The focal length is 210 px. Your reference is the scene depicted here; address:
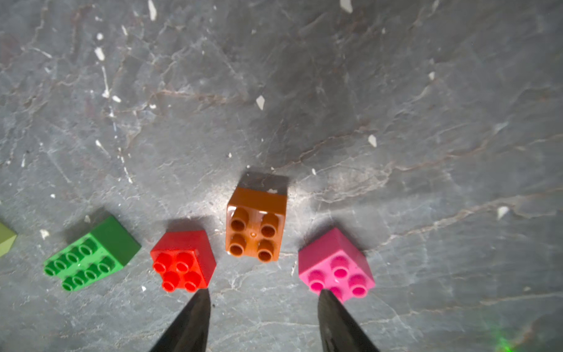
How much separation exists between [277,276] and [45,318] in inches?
11.06

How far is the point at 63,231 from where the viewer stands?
154 millimetres

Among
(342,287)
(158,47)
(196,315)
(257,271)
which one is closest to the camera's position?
(196,315)

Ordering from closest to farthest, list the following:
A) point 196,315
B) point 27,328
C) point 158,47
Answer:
point 196,315
point 158,47
point 27,328

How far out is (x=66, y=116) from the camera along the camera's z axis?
0.12 meters

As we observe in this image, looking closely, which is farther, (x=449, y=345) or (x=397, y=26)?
(x=449, y=345)

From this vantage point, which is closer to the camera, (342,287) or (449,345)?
(342,287)

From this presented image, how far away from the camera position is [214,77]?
10.2 centimetres

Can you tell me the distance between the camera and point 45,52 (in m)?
0.10

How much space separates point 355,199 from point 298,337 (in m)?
0.14

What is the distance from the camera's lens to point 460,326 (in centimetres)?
15.7

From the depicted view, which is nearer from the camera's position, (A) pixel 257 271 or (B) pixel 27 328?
(A) pixel 257 271

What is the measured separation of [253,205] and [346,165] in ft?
0.18

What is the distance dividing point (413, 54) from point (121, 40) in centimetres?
13.5

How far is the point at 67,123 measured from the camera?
117 millimetres

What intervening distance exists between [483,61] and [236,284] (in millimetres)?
186

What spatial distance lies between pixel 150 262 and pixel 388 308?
18.5 cm

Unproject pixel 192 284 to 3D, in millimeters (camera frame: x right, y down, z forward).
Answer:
(-60, 69, 135)

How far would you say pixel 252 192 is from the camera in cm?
12.3

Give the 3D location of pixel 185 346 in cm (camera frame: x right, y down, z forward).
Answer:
(-3.1, 5.2, 6.4)

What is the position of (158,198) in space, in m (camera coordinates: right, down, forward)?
(-0.083, 0.014, 0.134)

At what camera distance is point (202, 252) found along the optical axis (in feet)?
0.45

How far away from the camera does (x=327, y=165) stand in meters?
0.12
